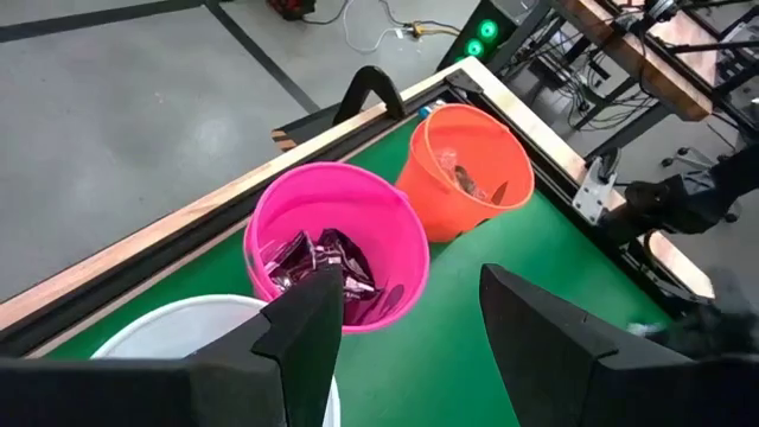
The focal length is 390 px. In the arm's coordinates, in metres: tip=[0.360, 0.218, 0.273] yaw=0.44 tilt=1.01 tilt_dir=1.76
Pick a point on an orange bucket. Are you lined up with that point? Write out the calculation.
Orange bucket: pixel (469, 166)
Where the gripper would land if it went straight down: (271, 417)
Gap right in the picture ≈ 0.202 m
Gap up in the picture ≈ 0.303 m
Picture right, in the arm's axes = (cos(yaw), sin(yaw)) = (cos(0.44), sin(0.44)) = (0.905, 0.426)
Picture up, in the arm's axes = (-sin(yaw), cos(yaw)) = (-0.426, 0.905)
Move = gap right × picture right + gap up × picture up = 0.202 × (0.905, 0.426) + 0.303 × (-0.426, 0.905) = (0.054, 0.360) m
New position = tip + move = (0.360, 0.218) + (0.054, 0.360) = (0.414, 0.578) m
Length of the move = √(0.054² + 0.360²) = 0.364 m
Lined up (within 0.02 m)? 0.364 ≥ 0.02, so no
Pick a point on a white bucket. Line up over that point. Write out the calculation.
White bucket: pixel (178, 332)
Where the gripper would land if it went straight down: (271, 417)
Gap right in the picture ≈ -0.077 m
Gap up in the picture ≈ 0.029 m
Picture right, in the arm's axes = (cos(yaw), sin(yaw)) = (cos(0.44), sin(0.44)) = (0.905, 0.426)
Picture up, in the arm's axes = (-sin(yaw), cos(yaw)) = (-0.426, 0.905)
Move = gap right × picture right + gap up × picture up = -0.077 × (0.905, 0.426) + 0.029 × (-0.426, 0.905) = (-0.082, -0.007) m
New position = tip + move = (0.360, 0.218) + (-0.082, -0.007) = (0.278, 0.211) m
Length of the move = √((-0.082)² + (-0.007)²) = 0.082 m
Lined up before moving (within 0.02 m)? 0.082 ≥ 0.02, so no
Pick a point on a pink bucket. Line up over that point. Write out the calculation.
Pink bucket: pixel (338, 237)
Where the gripper would land if it went straight down: (271, 417)
Gap right in the picture ≈ 0.036 m
Gap up in the picture ≈ 0.162 m
Picture right, in the arm's axes = (cos(yaw), sin(yaw)) = (cos(0.44), sin(0.44)) = (0.905, 0.426)
Picture up, in the arm's axes = (-sin(yaw), cos(yaw)) = (-0.426, 0.905)
Move = gap right × picture right + gap up × picture up = 0.036 × (0.905, 0.426) + 0.162 × (-0.426, 0.905) = (-0.036, 0.162) m
New position = tip + move = (0.360, 0.218) + (-0.036, 0.162) = (0.324, 0.380) m
Length of the move = √((-0.036)² + 0.162²) = 0.166 m
Lined up before moving (within 0.02 m)? 0.166 ≥ 0.02, so no
